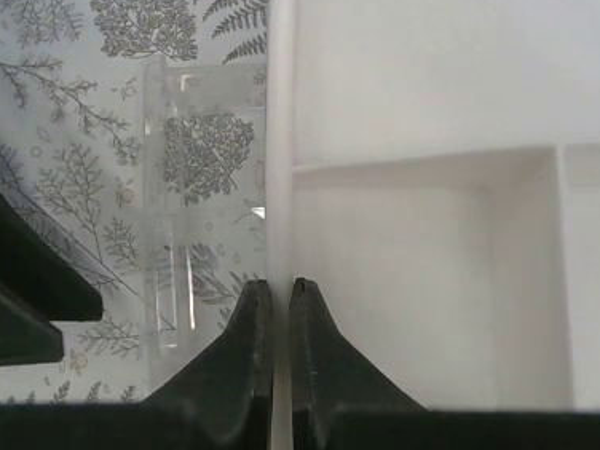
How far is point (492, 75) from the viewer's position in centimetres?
17.7

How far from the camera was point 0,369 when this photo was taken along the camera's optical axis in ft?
1.181

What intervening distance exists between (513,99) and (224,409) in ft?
0.443

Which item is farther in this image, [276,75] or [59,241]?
[59,241]

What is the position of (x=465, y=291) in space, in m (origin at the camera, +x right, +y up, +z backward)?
(0.046, -0.018, -0.175)

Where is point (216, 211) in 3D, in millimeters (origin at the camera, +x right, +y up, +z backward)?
(-50, 8, -373)

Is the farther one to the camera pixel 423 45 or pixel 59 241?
pixel 59 241

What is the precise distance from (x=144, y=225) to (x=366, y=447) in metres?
0.352

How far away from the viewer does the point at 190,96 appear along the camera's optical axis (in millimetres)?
381

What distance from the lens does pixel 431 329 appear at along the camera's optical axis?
0.173m

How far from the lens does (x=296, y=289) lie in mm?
134

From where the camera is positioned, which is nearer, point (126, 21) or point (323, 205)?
point (323, 205)

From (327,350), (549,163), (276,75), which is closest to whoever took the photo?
(327,350)

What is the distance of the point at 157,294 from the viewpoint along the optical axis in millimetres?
367

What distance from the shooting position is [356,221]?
0.567 ft

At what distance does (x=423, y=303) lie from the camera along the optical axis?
0.173 meters

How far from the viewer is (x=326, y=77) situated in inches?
6.78

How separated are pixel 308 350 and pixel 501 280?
95mm

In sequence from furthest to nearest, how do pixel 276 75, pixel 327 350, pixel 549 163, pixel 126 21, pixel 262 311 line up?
pixel 126 21
pixel 549 163
pixel 276 75
pixel 262 311
pixel 327 350

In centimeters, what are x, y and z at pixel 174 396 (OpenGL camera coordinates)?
(-1.6, -2.2, -8.0)

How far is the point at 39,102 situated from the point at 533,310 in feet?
1.051

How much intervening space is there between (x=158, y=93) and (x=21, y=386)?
0.625 feet

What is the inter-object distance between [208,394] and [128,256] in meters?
0.302
